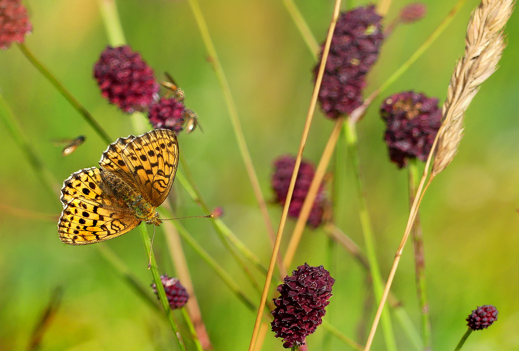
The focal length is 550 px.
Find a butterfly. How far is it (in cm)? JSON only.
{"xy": [119, 188], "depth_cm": 16.5}
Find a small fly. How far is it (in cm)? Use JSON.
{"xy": [70, 144], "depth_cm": 14.6}
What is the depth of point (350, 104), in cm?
15.1
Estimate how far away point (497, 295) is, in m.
0.178
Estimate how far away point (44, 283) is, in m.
0.199
